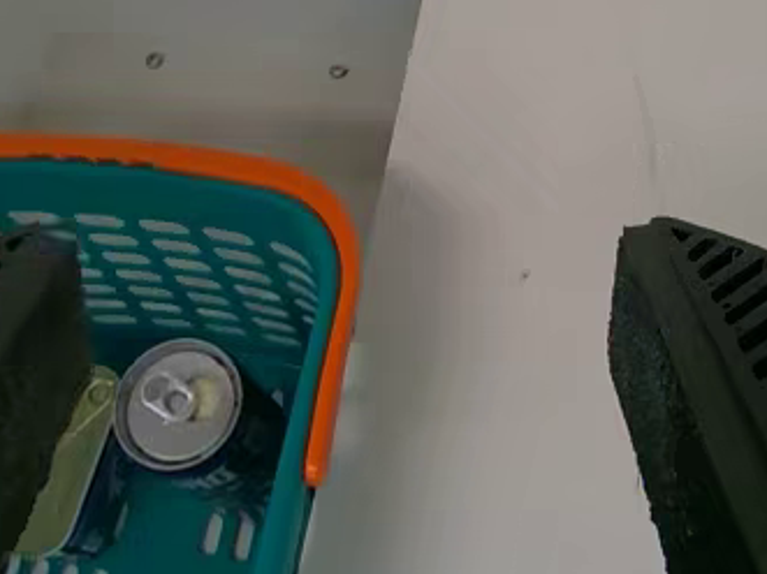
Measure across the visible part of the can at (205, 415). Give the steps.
Physical span ≈ 5.1 cm
Endpoints: (175, 480), (231, 361)
Span in pixels = √((231 − 175)² + (480 − 361)²) = 132 px
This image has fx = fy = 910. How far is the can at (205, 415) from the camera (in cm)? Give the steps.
Depth = focal length × physical span ÷ span in pixels = 910 × 5.1 ÷ 132 = 35.2 cm
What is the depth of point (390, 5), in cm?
59.4
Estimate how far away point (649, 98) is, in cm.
43.0
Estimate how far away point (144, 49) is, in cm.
66.9
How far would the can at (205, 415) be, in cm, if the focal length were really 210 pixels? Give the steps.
Depth = focal length × physical span ÷ span in pixels = 210 × 5.1 ÷ 132 = 8.1 cm
